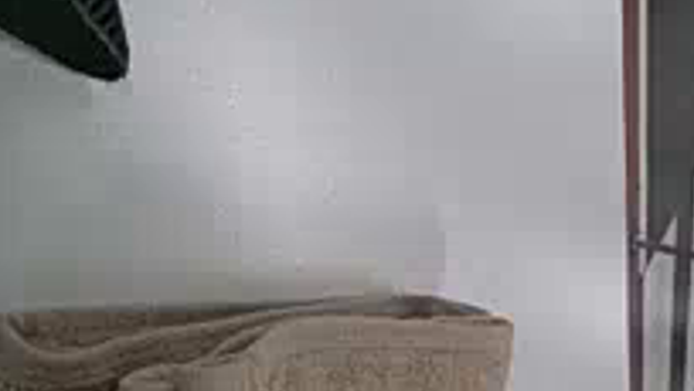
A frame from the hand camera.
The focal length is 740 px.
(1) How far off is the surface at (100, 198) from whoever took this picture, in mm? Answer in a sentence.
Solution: In this image, the depth of the surface at (100, 198) is roughly 188mm.
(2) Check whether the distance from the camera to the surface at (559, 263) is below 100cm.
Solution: Yes.
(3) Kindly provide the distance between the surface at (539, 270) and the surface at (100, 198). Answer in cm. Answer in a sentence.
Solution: The 3D distance between the surface at (539, 270) and the surface at (100, 198) comes to 29.2cm.
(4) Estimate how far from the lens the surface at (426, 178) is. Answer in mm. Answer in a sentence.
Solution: The surface at (426, 178) has a depth from the camera of 306mm.
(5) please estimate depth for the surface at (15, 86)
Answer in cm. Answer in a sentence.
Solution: The surface at (15, 86) lies at roughly 16.8cm from the camera.
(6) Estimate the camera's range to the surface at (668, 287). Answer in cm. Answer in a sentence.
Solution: From where the picture was taken, the surface at (668, 287) is about 405.0cm away.
